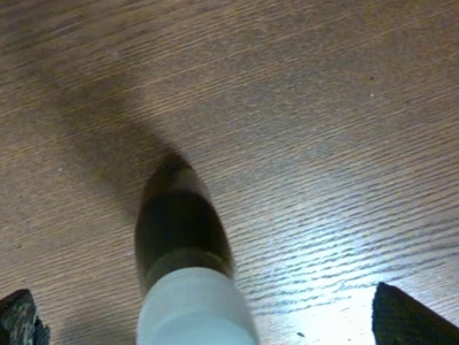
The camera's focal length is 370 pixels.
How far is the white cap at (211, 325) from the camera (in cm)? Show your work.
Actual size ~ 2.8 cm
Endpoints: (138, 325), (254, 325)
Apparent size = 254 - 138 = 116 px
Depth = focal length * actual size / apparent size = 370 * 2.8 / 116 = 8.9 cm
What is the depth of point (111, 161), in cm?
18.7
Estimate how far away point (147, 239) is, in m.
0.13
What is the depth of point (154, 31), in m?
0.17
